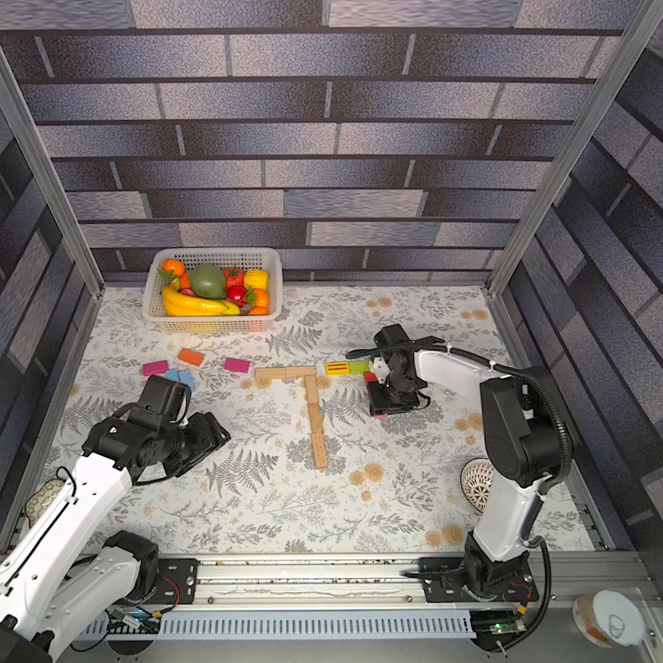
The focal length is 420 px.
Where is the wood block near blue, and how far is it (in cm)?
(312, 393), 100.2 cm
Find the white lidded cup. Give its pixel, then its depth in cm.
(609, 618), 67.5 cm
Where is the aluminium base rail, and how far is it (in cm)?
(608, 600), 69.1 cm
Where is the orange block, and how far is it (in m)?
(192, 357), 1.073 m
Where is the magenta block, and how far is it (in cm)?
(229, 364), 104.9 cm
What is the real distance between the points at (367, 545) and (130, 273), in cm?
94.8
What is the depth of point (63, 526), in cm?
45.4
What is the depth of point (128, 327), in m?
1.140
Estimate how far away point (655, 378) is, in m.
0.742
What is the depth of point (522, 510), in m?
0.572
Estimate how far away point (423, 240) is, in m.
1.162
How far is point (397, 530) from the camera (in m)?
0.815
